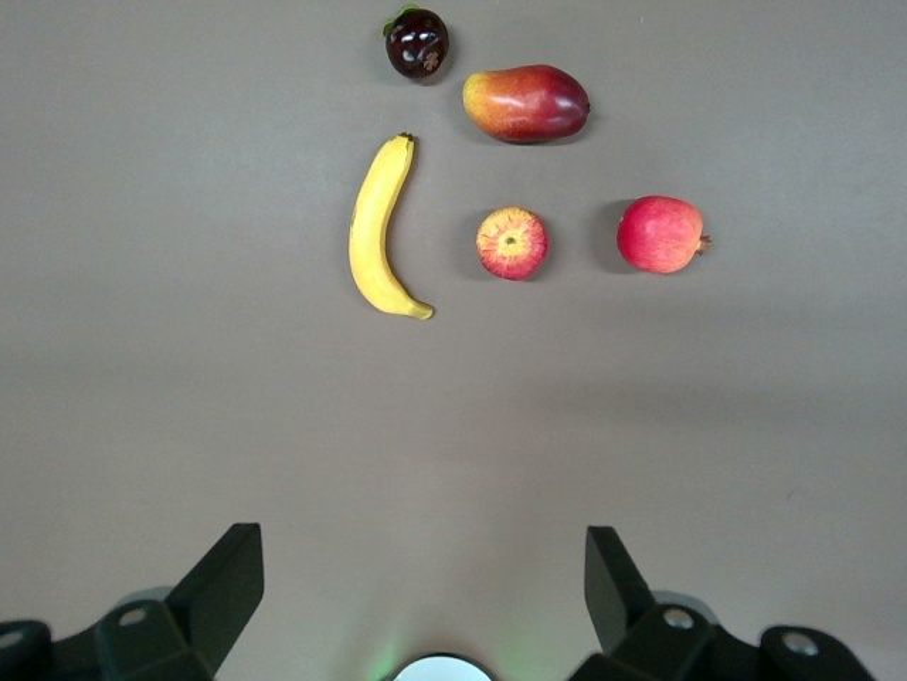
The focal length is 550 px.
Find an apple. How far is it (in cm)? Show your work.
Position in the image: (512, 240)
Endpoints: (496, 274), (527, 210)
Apparent span = sqrt((527 - 496)^2 + (274 - 210)^2) = 71 px
Real span: about 6.7 cm
Distance = focal length * real span / apparent span = 550 * 6.7 / 71 = 51.9 cm
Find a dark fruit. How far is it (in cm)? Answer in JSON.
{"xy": [417, 41], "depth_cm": 50.8}
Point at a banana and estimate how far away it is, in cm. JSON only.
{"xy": [389, 170], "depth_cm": 55.5}
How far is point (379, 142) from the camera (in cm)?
57.8
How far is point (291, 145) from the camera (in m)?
0.58
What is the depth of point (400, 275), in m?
0.61
